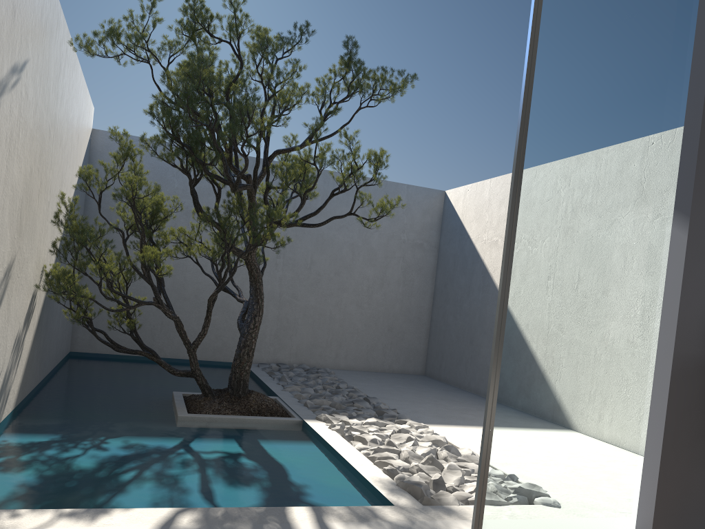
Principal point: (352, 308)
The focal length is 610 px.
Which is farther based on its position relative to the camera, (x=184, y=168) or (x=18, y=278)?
(x=184, y=168)

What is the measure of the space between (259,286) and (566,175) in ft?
10.4

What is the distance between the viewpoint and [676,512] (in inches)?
115

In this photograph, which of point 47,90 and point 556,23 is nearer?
point 556,23

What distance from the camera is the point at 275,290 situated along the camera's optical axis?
27.2 ft

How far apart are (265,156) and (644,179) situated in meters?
2.81

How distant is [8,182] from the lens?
139 inches

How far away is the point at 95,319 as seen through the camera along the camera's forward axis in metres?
7.59

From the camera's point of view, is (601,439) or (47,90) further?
(47,90)

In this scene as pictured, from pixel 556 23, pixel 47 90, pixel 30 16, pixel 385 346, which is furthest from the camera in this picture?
pixel 385 346

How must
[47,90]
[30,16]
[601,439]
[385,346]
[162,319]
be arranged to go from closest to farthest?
1. [601,439]
2. [30,16]
3. [47,90]
4. [162,319]
5. [385,346]

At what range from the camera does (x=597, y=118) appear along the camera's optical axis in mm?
2794

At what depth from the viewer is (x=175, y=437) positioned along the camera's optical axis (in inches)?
167

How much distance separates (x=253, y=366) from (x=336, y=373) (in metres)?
1.10

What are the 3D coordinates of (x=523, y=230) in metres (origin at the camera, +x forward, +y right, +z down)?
(2.70, 0.76, -0.35)

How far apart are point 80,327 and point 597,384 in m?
6.50

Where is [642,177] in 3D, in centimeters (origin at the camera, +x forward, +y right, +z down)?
(289, 138, -62)

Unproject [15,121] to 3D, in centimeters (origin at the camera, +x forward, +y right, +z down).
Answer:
(354, -196, -109)

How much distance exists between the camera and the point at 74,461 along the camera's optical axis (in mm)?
3500

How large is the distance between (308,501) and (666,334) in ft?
6.53

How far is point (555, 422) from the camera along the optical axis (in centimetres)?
281

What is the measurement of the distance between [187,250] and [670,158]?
4175mm

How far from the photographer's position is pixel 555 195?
9.01ft
